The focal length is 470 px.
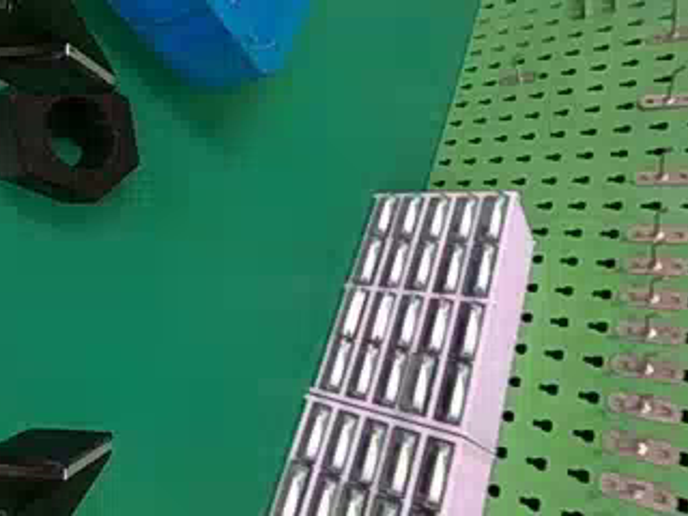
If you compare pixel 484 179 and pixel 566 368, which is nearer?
pixel 566 368

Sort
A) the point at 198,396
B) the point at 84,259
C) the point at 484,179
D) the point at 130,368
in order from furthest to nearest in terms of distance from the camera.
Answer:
the point at 484,179, the point at 198,396, the point at 130,368, the point at 84,259

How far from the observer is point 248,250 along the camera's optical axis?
53.2 centimetres

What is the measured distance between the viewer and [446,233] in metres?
0.659

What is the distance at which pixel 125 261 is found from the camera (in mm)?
407

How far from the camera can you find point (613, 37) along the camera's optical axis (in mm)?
872

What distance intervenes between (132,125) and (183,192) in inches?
4.18

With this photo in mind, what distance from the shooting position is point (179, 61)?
0.407 metres

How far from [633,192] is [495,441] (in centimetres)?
43.4

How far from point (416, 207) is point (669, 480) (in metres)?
0.463

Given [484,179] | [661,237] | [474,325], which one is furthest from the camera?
[484,179]

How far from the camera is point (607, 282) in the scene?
673 millimetres

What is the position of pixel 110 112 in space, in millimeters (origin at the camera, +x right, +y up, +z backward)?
(-173, 107, -340)

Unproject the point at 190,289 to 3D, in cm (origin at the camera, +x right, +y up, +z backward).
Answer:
(-15.6, -3.2, -46.7)

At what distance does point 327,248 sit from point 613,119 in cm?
54.7

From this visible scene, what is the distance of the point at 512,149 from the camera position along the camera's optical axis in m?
0.863

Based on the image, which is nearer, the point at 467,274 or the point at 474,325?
the point at 474,325

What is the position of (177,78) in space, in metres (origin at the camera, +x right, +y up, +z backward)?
(-0.160, 0.173, -0.444)

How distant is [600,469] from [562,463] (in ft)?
0.144

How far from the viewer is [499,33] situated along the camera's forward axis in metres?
1.030

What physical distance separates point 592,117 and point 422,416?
0.612 m

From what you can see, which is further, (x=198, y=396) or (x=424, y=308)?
(x=424, y=308)

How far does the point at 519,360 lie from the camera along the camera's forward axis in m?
0.679
